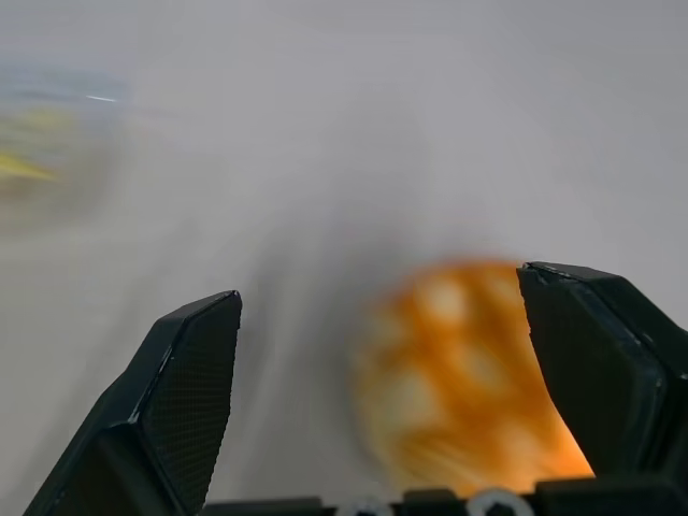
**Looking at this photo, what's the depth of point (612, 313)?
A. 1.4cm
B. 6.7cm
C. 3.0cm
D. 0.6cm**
B.

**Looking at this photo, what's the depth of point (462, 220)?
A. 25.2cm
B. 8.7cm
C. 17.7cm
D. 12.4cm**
C.

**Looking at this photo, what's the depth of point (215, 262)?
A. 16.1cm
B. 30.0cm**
A.

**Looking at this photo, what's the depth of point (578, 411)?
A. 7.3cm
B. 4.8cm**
A.

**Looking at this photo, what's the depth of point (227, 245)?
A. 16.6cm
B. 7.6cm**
A.

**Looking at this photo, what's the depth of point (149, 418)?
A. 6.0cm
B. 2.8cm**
A.

